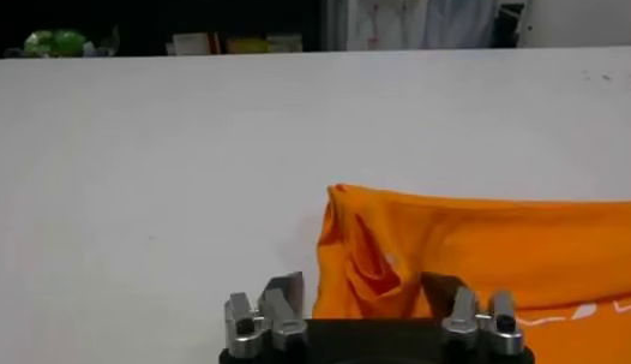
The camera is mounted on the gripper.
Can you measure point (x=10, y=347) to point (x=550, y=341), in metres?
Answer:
~0.297 metres
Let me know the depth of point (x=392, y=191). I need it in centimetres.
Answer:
~27.9 centimetres
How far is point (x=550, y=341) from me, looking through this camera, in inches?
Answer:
~9.0 inches
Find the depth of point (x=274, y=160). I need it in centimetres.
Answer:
~35.2 centimetres
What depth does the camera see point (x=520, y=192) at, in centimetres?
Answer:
~30.1 centimetres
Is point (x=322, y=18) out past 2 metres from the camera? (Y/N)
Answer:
N
